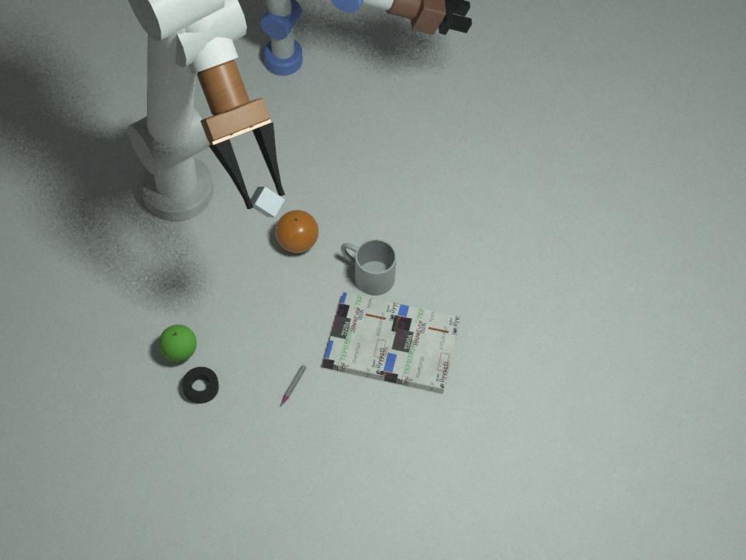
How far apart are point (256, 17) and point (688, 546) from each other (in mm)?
1352

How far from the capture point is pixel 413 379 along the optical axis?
2454 millimetres

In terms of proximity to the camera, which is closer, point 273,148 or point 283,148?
point 273,148

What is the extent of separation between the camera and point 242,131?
2197 mm

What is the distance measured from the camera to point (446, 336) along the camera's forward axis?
8.199 ft

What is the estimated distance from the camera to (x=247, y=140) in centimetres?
273.0

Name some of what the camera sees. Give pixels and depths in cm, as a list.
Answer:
- mug [373, 265]: 258.7 cm
- book [392, 342]: 249.0 cm

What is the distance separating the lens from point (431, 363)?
2.471 metres

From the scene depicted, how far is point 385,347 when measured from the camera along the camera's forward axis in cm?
248.5

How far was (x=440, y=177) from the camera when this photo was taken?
2696mm

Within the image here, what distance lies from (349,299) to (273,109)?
0.462m

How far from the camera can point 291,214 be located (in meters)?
2.562

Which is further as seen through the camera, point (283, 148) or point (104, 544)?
point (283, 148)

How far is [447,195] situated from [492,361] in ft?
1.172

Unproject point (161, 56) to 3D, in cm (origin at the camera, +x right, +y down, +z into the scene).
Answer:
(-32.5, -34.3, 217.8)

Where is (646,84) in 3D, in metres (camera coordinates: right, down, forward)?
(0.544, -0.389, 2.823)

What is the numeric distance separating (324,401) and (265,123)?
520 mm

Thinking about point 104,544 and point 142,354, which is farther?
point 142,354
